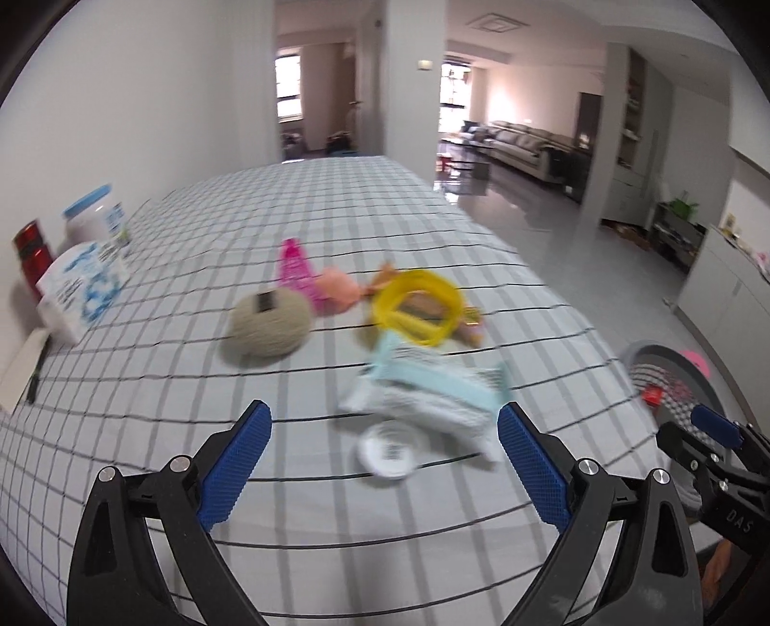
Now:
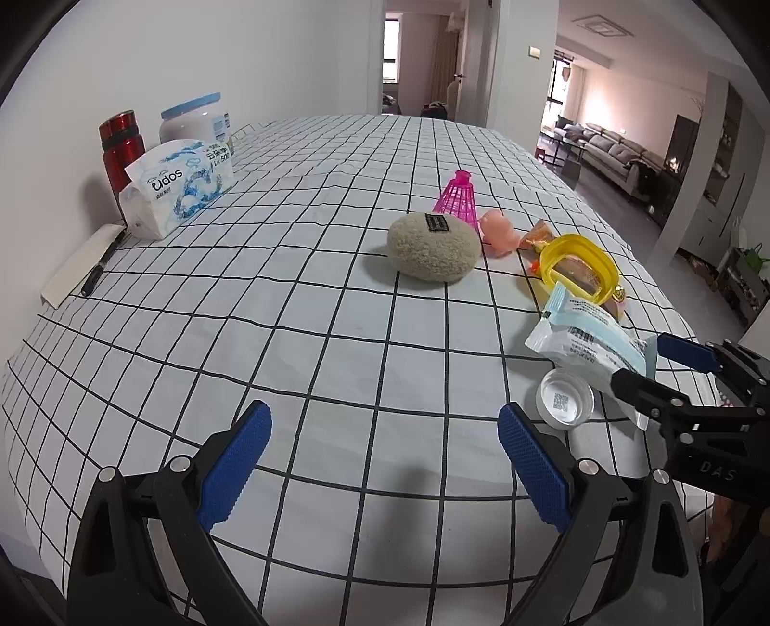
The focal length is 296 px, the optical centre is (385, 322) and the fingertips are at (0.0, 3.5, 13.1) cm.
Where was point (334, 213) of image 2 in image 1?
[201, 299]
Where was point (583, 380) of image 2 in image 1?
[416, 427]
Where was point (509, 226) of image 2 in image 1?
[346, 279]
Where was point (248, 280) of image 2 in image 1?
[138, 380]
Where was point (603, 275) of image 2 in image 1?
[449, 303]
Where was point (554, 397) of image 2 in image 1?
[383, 449]
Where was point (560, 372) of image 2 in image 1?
[390, 423]
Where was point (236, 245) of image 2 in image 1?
[130, 346]
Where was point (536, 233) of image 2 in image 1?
[382, 275]
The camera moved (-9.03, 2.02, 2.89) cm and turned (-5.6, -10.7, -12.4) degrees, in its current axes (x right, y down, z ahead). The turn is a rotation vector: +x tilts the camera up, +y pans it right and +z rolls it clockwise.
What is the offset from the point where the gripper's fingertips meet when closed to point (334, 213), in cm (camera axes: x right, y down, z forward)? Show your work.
Same point in image 1: (201, 299)
Lens distortion: too large to triangulate
Estimated depth ≈ 30.8 cm
Right of the camera ≈ -5.7 cm
Down from the camera ≈ -12.0 cm
Offset = (right, down, depth) − fingertips = (-5.7, -12.0, 30.8) − (0.0, 3.5, 13.1) = (-5.7, -15.5, 17.7) cm
If I closed now, would that point be between the fingertips? no
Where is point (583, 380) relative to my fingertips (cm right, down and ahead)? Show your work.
Same point in image 1: (416, 427)
Lens distortion: too large to triangulate
Estimated depth ≈ 16.3 cm
Right of the camera ≈ 13.2 cm
Down from the camera ≈ 3.9 cm
Offset = (right, down, depth) − fingertips = (13.2, 3.9, 16.3) − (0.0, 3.5, 13.1) = (13.2, 0.4, 3.2) cm
If I closed now, would that point be between the fingertips? no
